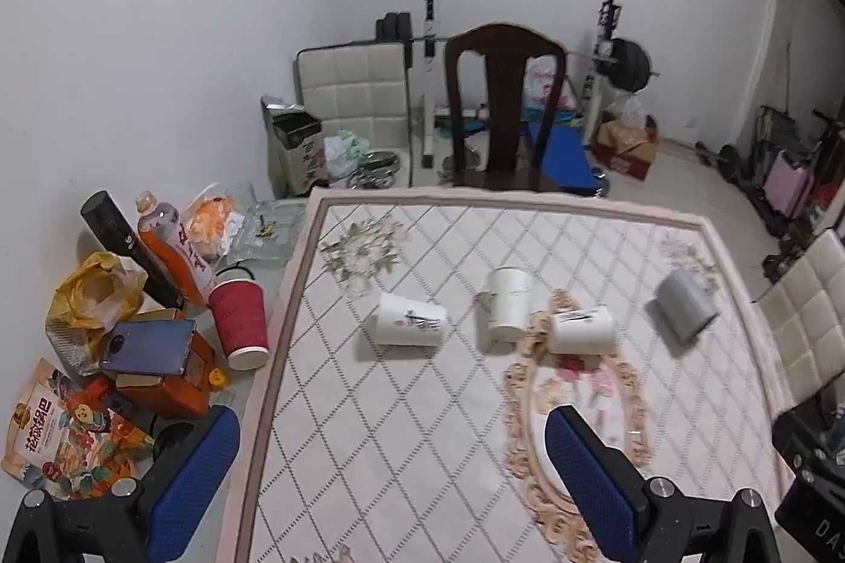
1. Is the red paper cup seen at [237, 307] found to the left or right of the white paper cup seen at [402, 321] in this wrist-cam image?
Left
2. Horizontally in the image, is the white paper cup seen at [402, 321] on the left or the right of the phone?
Right
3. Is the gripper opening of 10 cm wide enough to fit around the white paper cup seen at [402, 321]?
Yes
